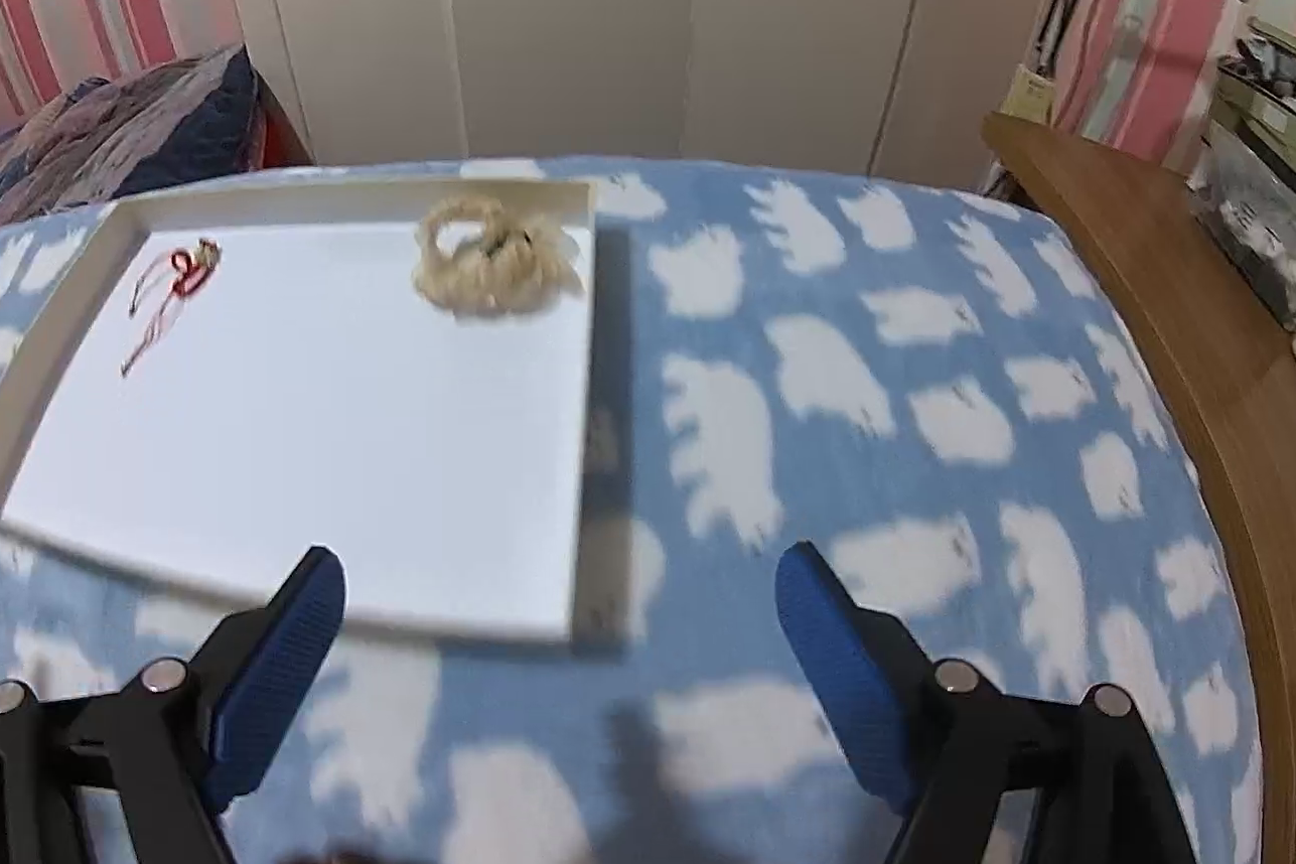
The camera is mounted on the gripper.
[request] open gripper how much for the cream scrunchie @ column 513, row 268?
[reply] The cream scrunchie @ column 513, row 268: about 7.5 cm.
